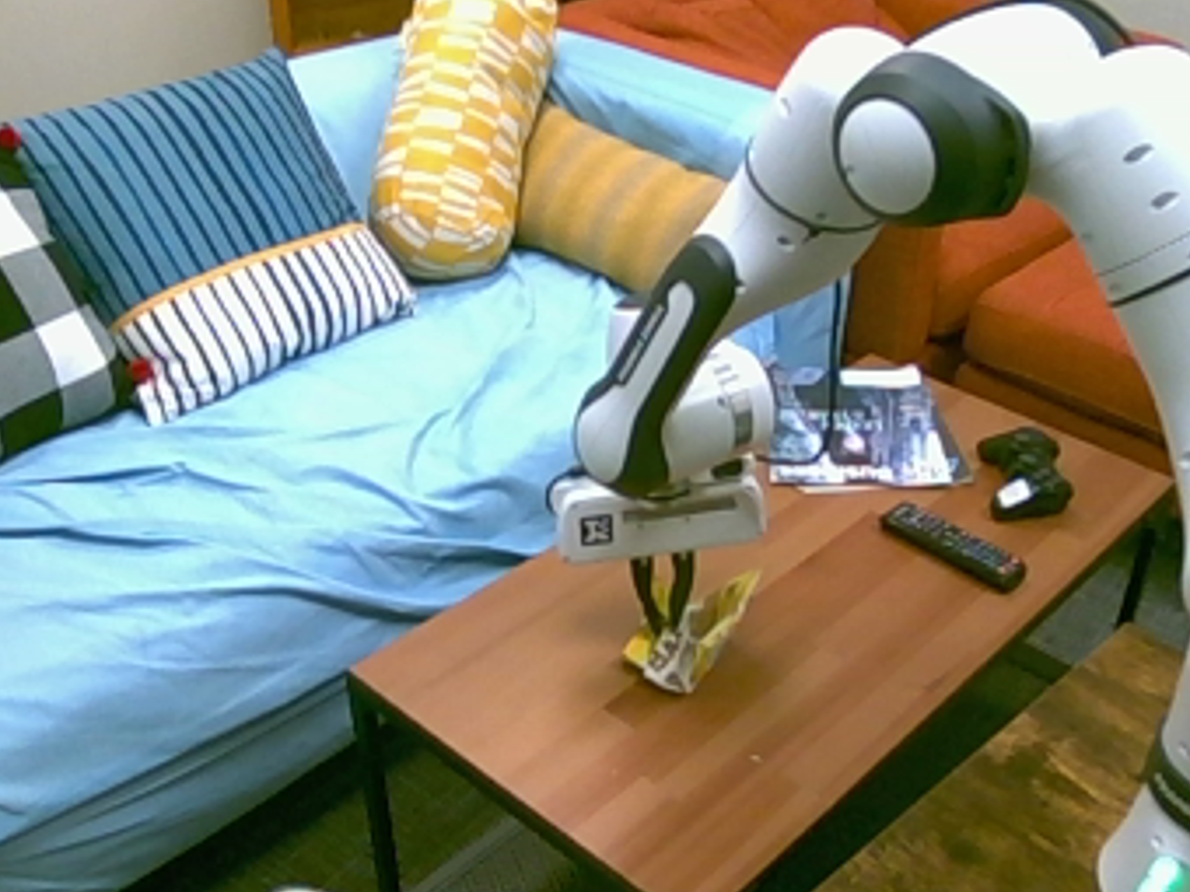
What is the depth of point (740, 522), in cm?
131.8
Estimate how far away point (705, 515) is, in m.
1.31
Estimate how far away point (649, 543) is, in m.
1.31
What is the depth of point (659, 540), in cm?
131.4
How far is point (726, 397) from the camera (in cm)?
114.2
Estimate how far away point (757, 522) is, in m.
1.32
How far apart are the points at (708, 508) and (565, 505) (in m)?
0.14
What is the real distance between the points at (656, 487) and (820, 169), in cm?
29.8
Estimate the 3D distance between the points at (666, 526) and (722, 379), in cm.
20.6
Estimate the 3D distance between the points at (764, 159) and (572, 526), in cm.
43.6
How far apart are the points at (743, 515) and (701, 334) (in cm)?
33.0
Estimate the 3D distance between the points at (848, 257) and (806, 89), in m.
0.13
